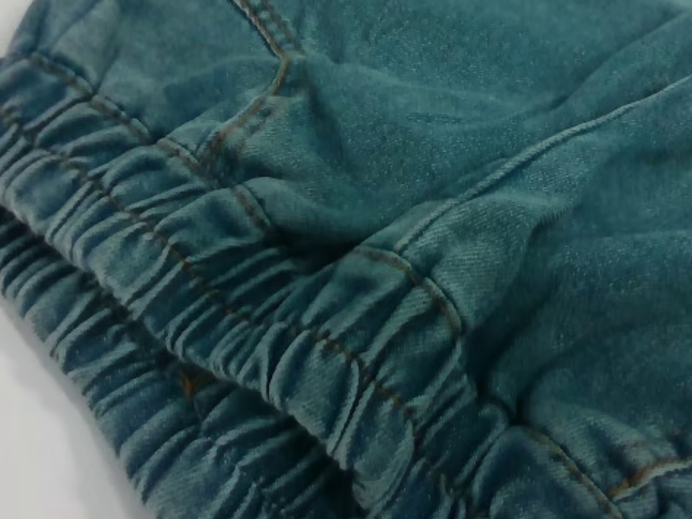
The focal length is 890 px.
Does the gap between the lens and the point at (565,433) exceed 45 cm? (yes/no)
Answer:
no
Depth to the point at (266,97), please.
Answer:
25.9 cm
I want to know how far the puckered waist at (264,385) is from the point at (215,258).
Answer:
3.5 cm
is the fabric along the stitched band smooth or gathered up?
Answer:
it's gathered up into lots of small puckers.
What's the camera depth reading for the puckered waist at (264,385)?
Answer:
20.2 cm
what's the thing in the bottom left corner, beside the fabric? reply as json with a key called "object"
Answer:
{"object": "plain pale surface"}
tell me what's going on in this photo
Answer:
it's a close-up of a blue-green denim garment with a gathered elastic band and brownish stitching. the fabric has some soft creases and seams running across it. it's lying on a plain, pale surface.
